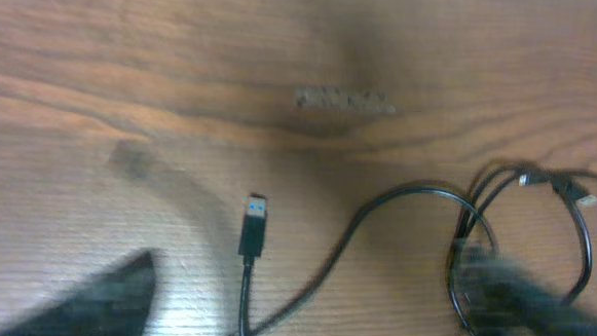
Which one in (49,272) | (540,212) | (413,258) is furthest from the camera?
(540,212)

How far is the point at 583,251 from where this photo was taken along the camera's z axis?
0.902ft

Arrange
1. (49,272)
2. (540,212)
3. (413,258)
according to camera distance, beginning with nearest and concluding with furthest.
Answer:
1. (49,272)
2. (413,258)
3. (540,212)

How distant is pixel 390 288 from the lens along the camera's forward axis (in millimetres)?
242

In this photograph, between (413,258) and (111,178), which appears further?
(413,258)

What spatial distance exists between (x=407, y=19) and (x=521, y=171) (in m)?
0.16

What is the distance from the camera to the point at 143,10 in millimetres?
232

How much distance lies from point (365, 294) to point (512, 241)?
0.427 feet

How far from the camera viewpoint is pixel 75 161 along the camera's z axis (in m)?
0.21

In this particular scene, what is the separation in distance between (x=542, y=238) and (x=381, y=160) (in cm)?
15.2

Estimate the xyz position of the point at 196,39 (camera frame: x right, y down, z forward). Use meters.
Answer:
(-0.072, -0.092, 0.237)

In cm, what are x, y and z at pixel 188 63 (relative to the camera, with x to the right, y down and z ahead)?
(-7.7, -7.4, 23.4)

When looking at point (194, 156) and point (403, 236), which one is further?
point (403, 236)

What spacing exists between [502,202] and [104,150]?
299 millimetres

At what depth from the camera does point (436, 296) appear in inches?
9.76

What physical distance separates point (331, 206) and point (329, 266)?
0.140 feet

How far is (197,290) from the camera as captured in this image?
0.717 ft

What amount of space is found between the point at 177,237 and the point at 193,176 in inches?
1.64

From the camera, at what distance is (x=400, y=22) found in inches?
10.59

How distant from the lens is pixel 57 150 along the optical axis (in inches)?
8.37

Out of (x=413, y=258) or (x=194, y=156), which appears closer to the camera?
(x=194, y=156)

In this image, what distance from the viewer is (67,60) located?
0.22 metres

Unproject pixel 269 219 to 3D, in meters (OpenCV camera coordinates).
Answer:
(-0.020, 0.035, 0.232)
